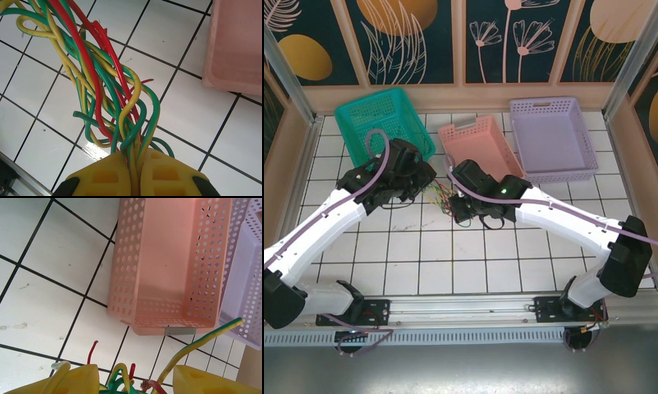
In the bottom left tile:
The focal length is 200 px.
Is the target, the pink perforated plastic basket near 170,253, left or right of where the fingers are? Right, no doubt.
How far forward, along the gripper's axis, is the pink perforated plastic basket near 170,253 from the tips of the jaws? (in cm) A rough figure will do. Still 34cm.
